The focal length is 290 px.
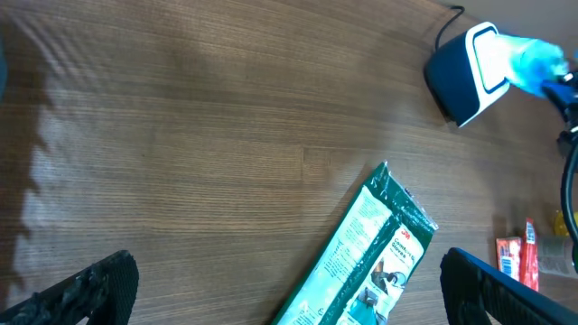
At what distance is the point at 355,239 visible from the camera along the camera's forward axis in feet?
1.155

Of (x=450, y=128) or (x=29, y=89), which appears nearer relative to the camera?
(x=29, y=89)

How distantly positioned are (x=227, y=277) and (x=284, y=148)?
0.152 m

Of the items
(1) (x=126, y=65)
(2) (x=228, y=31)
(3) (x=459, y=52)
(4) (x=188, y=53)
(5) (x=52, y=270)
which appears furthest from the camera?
(3) (x=459, y=52)

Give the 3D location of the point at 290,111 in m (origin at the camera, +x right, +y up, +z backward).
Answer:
(0.001, 0.062, -0.351)

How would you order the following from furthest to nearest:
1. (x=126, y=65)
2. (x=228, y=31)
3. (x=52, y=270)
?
1. (x=228, y=31)
2. (x=126, y=65)
3. (x=52, y=270)

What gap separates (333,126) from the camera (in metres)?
0.372

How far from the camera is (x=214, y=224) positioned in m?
0.298

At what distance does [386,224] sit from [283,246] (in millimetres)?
139

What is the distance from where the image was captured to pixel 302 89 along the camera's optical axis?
0.362 metres

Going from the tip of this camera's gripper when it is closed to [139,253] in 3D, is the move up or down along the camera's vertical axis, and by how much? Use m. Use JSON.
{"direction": "down", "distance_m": 0.049}

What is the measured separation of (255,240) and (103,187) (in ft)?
0.502

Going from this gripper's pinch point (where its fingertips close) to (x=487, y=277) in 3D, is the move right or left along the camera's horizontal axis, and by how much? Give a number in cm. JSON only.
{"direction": "right", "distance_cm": 5.1}

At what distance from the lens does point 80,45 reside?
0.896 ft

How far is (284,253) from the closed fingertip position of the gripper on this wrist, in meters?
0.236

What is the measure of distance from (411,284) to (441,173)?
6.59 inches

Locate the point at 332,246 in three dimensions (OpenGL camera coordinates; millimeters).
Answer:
(51, -98, -342)

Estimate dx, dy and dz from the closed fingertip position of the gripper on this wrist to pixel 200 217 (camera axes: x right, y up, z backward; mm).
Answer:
(-88, -20, -198)

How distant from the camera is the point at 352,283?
13.42 inches

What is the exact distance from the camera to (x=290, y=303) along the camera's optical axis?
0.308 metres

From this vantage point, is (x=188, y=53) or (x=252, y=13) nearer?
(x=188, y=53)

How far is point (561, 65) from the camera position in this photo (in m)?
0.327

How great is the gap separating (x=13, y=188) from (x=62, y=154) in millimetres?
42

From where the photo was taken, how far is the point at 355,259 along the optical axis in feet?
1.140

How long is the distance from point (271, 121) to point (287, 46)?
0.331 feet

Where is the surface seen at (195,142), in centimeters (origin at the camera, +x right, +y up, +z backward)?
(-9.7, 2.2, -30.2)

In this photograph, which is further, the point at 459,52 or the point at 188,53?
the point at 459,52
